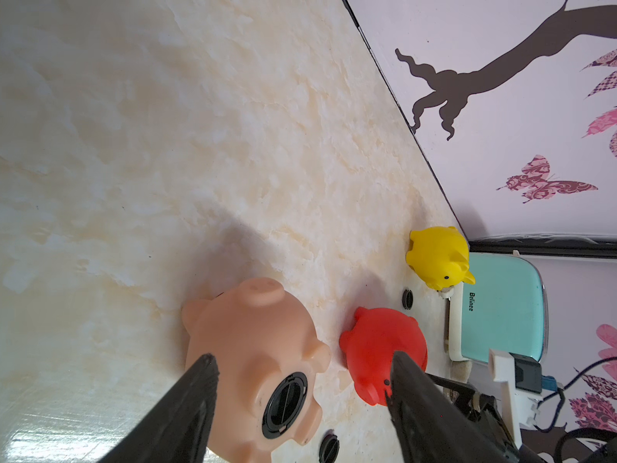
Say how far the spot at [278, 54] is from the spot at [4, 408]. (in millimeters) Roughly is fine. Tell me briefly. approx 369 millimetres
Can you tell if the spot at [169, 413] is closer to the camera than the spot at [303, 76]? Yes.
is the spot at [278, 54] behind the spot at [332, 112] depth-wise No.
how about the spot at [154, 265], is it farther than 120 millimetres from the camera Yes.
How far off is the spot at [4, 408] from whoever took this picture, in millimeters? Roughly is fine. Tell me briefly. That's 154 millimetres.
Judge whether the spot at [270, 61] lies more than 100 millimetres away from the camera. Yes.
